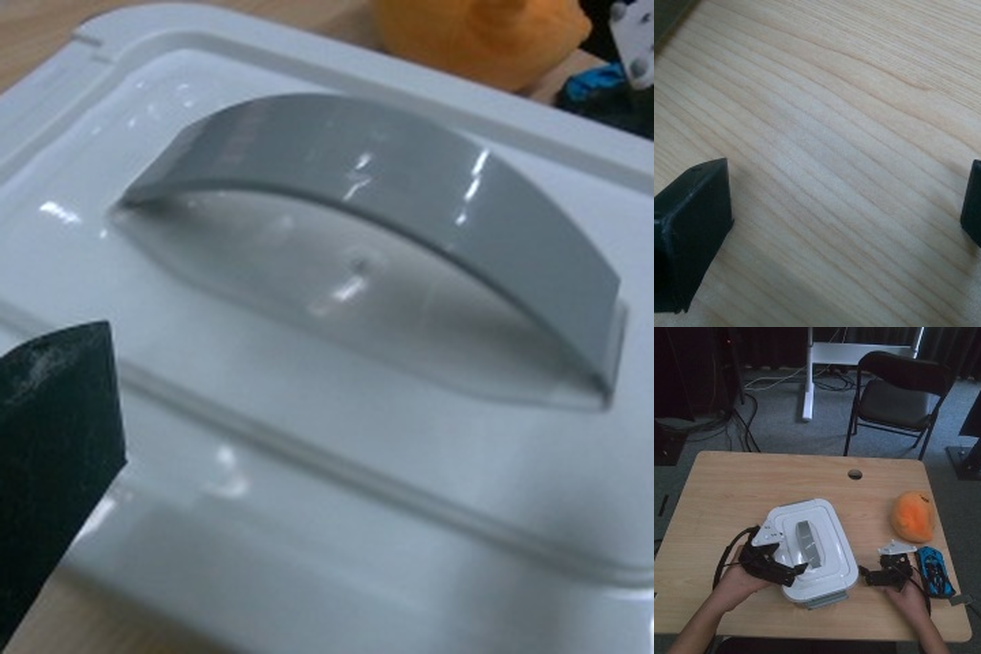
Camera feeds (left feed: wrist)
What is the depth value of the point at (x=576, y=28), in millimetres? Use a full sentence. In this image, the depth of the point at (x=576, y=28) is roughly 361 millimeters.
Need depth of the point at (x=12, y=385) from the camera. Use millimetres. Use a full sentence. Measured from the camera, the point at (x=12, y=385) is 71 millimeters away.
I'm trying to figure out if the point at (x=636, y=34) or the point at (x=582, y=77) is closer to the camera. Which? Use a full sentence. Checking the point at (x=636, y=34) against the point at (x=582, y=77), the one with less depth is the point at (x=636, y=34).
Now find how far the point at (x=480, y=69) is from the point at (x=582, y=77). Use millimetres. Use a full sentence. Measured point to point, the point at (x=582, y=77) and the point at (x=480, y=69) are 89 millimeters apart.
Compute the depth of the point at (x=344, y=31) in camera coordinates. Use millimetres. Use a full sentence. The point at (x=344, y=31) has a depth from the camera of 452 millimeters.
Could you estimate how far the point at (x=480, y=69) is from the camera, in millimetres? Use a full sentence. Along the camera's viewing axis, the point at (x=480, y=69) is 367 millimeters out.
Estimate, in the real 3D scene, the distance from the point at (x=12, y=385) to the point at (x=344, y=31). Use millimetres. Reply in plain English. Straight-line distance, the point at (x=12, y=385) to the point at (x=344, y=31): 450 millimeters.
